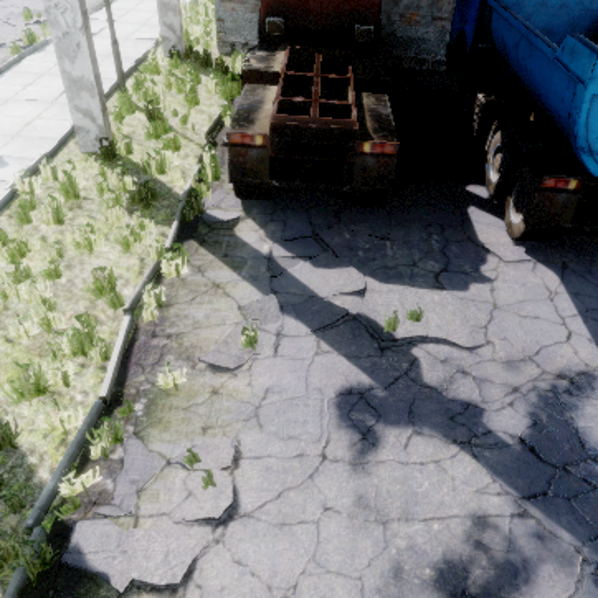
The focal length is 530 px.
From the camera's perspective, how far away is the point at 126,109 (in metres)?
12.7

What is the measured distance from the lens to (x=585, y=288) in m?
8.10

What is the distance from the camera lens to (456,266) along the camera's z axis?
27.7ft

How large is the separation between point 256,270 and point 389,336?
241cm

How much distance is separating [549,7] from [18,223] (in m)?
11.2

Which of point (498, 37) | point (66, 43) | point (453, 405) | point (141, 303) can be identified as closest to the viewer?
point (453, 405)

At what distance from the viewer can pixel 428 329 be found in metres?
7.15

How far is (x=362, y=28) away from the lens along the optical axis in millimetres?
12721

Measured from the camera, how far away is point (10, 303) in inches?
293

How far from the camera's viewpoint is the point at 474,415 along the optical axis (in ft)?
19.9

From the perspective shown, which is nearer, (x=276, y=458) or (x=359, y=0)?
(x=276, y=458)

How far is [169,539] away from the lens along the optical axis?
4895 millimetres

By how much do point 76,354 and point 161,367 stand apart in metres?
1.03

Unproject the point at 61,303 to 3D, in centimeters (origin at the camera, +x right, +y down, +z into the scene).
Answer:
(-320, 7, 748)

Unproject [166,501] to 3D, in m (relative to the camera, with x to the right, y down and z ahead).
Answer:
(-1.28, 1.98, 5.20)

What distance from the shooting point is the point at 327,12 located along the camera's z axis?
12.8 metres

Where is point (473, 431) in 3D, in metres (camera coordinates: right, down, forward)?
(2.01, 1.54, 5.89)

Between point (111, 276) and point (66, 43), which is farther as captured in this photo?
point (66, 43)

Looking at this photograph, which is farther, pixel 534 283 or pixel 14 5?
pixel 14 5

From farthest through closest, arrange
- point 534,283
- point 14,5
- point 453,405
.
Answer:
point 14,5, point 534,283, point 453,405

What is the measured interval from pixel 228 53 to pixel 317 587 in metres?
16.4

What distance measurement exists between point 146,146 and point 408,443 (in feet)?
28.6

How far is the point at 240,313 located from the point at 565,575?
16.1 ft
